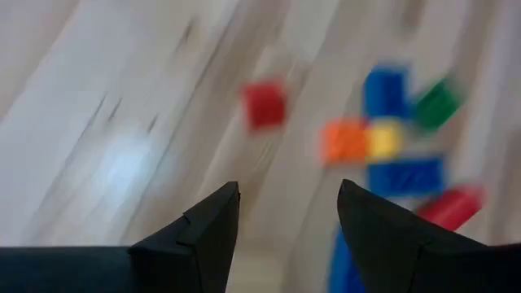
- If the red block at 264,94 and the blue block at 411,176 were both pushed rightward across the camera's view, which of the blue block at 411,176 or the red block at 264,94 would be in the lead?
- The blue block.
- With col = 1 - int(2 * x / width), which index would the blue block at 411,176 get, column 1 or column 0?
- Column 0.
